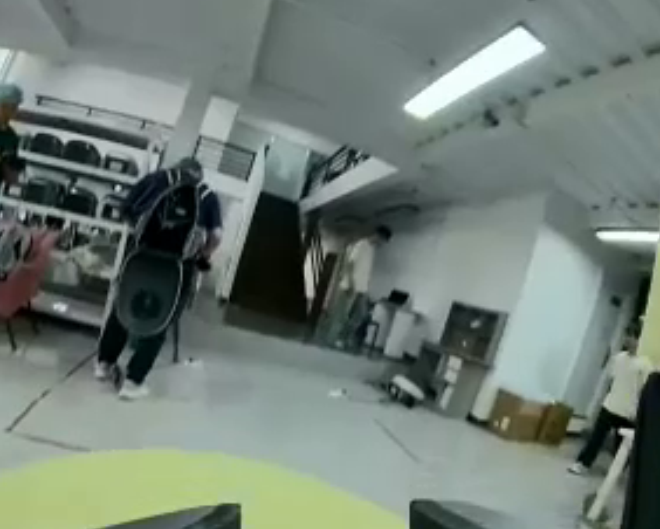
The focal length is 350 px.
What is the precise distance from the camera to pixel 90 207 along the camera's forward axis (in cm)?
274.9

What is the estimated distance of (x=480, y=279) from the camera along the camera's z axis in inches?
163.29

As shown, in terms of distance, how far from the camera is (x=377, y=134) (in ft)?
13.010

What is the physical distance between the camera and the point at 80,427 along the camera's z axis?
54.16 inches

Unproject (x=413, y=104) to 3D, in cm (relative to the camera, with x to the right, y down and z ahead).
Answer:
(59.5, -118.3, 251.4)

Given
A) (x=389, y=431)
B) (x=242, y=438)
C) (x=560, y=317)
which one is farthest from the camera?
(x=560, y=317)

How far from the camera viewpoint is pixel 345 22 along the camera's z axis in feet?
7.293

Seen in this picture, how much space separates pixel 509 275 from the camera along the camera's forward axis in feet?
12.429

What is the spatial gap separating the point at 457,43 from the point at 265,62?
1.743 meters

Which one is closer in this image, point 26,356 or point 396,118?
point 26,356

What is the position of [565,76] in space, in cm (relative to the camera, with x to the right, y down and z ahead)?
(157.1, -134.7, 208.9)

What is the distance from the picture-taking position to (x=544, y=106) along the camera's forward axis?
2351 mm

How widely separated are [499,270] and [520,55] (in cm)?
276.0

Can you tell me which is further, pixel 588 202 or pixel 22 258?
pixel 588 202

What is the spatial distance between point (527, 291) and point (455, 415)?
5.233 ft

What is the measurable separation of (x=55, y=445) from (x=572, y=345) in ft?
16.758

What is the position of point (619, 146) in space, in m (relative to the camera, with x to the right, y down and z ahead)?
(2.373, -1.086, 2.475)

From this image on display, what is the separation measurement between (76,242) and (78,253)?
17.19 inches

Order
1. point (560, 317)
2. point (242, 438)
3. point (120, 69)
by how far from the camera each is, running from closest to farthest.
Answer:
point (242, 438), point (120, 69), point (560, 317)

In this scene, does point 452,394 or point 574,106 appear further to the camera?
point 452,394

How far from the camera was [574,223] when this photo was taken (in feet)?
12.322

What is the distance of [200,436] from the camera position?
66.31 inches

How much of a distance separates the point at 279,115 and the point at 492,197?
2.775 m
